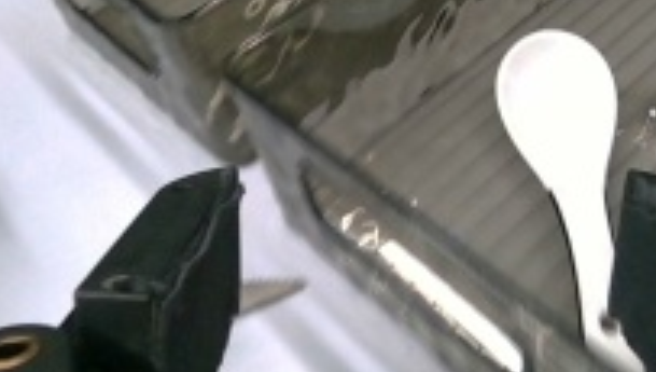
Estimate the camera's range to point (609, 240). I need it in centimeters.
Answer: I'd say 21.6 centimeters.
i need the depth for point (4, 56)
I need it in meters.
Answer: 0.364 meters, roughly.
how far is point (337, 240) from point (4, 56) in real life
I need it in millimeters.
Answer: It's about 236 millimeters.
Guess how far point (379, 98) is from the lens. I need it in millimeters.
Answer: It's 271 millimeters away.
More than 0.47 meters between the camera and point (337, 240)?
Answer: No.
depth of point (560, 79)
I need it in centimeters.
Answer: 25.6 centimeters from the camera.
